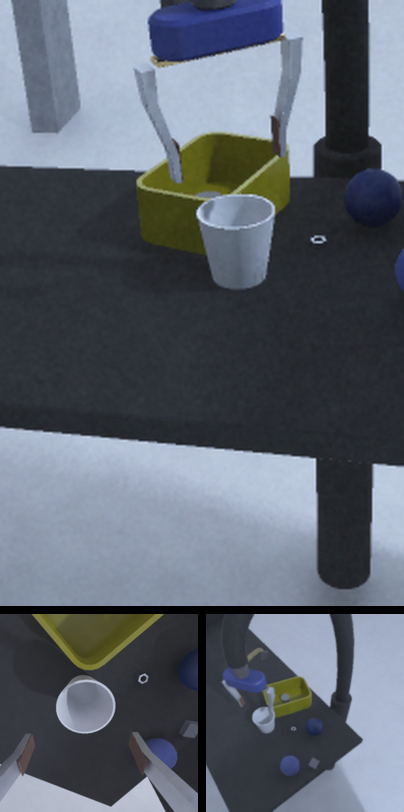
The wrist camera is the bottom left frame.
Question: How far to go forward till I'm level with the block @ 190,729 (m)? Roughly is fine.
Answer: Approx. 0.13 metres

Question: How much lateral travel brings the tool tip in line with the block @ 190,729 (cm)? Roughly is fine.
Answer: Right 23 centimetres

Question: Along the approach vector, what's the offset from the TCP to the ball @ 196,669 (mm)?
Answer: Approx. 88 millimetres

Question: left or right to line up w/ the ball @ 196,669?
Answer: Right

